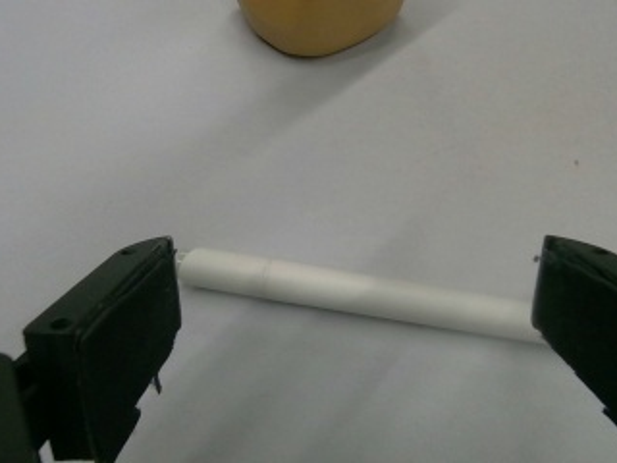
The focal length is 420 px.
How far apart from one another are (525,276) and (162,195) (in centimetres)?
13.3

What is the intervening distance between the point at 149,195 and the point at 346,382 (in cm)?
9.6

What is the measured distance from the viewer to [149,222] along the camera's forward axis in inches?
5.88

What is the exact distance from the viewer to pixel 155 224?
149 millimetres

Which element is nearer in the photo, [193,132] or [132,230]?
[132,230]

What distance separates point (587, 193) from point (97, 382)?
179mm

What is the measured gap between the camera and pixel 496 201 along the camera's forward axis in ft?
0.526

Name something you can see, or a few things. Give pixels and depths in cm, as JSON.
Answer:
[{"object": "slim white stick", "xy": [355, 294], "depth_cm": 12.8}]

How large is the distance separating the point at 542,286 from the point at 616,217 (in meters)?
0.101

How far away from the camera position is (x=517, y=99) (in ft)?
0.622

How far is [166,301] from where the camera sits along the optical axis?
0.287 feet

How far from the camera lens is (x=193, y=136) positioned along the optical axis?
0.558 feet

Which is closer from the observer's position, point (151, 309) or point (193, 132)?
point (151, 309)

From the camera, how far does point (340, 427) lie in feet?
0.390

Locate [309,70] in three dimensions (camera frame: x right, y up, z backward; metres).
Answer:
(0.000, 0.074, -0.193)

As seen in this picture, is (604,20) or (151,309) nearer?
(151,309)

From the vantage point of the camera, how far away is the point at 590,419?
0.123 m

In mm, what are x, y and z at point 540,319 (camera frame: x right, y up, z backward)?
(50, -19, -89)
